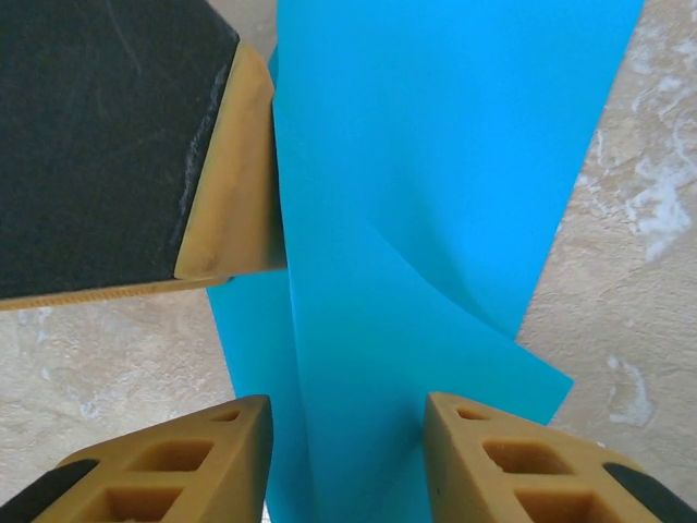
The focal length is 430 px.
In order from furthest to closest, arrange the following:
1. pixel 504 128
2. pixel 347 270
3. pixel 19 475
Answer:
pixel 19 475 → pixel 504 128 → pixel 347 270

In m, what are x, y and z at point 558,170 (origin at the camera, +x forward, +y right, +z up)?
(0.106, 0.053, 0.022)

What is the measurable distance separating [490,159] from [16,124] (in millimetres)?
97

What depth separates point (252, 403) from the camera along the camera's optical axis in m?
0.09

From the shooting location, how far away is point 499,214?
4.20 inches

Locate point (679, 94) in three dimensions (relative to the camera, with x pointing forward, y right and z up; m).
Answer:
(0.105, 0.082, 0.041)

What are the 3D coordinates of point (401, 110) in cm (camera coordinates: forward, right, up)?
(11.7, 1.5, 4.0)

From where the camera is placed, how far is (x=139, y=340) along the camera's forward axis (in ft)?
0.42

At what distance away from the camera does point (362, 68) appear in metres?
0.12

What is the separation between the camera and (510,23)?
113 millimetres

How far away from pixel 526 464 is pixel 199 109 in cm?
7.6

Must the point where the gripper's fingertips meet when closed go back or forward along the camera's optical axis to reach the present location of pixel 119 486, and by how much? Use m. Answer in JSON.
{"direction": "back", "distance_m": 0.035}

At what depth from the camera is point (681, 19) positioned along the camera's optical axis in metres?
0.11

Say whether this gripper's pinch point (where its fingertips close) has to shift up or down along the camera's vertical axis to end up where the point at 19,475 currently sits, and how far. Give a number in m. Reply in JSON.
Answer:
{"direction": "down", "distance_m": 0.032}

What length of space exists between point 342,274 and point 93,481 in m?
0.05

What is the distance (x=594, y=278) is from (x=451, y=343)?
0.04 metres

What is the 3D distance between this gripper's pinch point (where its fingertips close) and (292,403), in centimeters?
2.2

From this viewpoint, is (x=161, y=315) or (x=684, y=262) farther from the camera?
(x=161, y=315)

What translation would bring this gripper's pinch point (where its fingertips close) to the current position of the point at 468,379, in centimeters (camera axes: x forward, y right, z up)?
(0.6, 2.8, 0.6)

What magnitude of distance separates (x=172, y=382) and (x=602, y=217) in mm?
123

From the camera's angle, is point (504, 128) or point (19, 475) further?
point (19, 475)

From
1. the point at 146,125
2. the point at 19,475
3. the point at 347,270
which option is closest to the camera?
the point at 146,125

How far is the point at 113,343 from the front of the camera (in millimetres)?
131

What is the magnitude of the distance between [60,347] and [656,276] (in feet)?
0.55

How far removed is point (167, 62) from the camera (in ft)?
0.18

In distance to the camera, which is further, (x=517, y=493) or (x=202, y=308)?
(x=202, y=308)

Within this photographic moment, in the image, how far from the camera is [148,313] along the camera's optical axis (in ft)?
0.42
